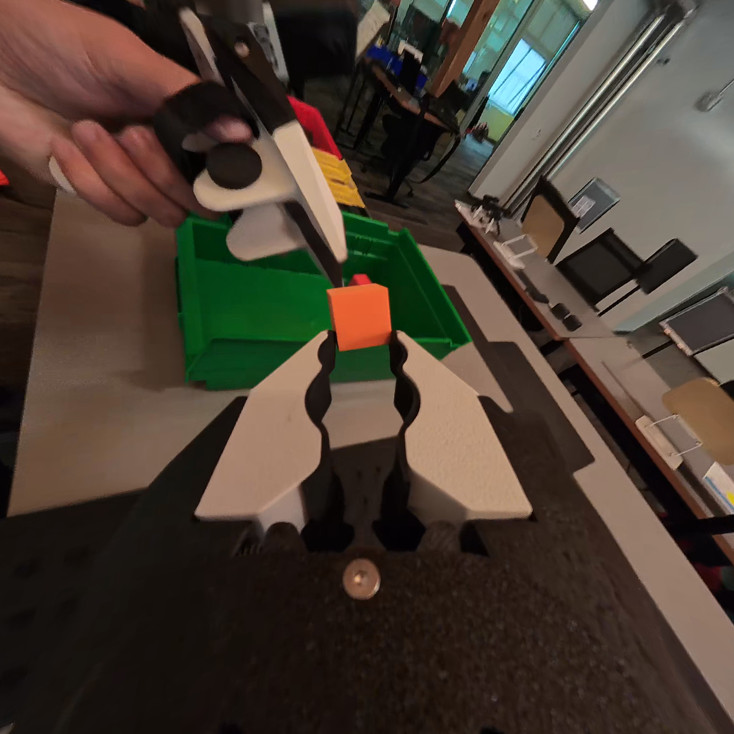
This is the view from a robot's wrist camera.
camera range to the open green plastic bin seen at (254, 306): 0.4 m
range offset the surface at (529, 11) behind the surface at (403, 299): 3.5 m
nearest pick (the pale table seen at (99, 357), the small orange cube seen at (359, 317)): the small orange cube
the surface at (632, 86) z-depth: 3.7 m
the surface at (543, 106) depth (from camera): 4.0 m
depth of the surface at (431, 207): 3.9 m
